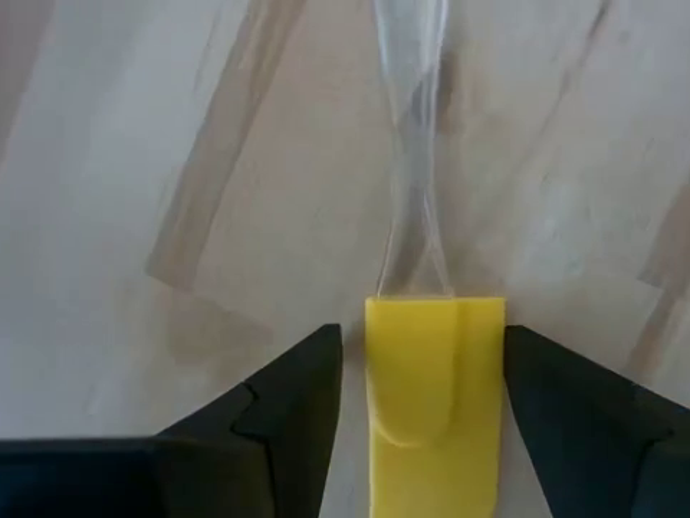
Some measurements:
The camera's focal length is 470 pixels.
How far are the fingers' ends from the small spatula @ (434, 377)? Approximately 15mm.
